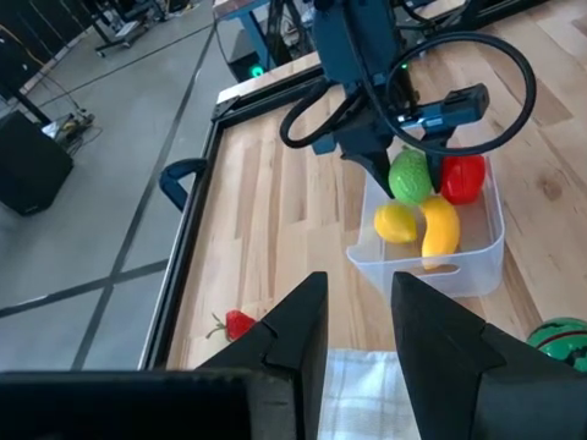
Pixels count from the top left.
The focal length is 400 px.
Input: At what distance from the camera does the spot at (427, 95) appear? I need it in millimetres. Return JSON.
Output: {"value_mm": 620}
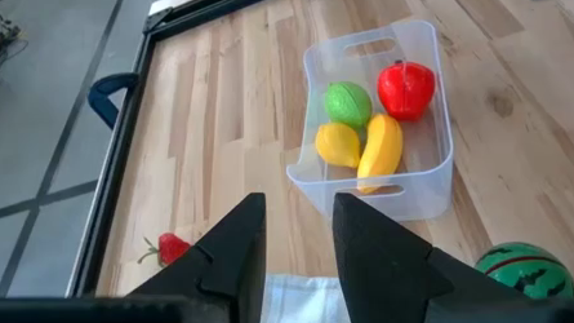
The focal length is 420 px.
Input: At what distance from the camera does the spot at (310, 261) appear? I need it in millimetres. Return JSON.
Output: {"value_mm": 397}
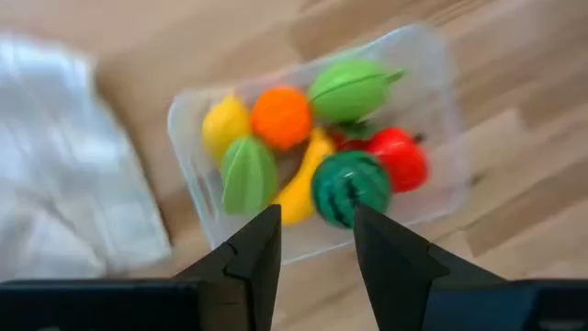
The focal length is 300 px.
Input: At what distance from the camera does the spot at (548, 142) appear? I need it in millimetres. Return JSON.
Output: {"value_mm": 302}
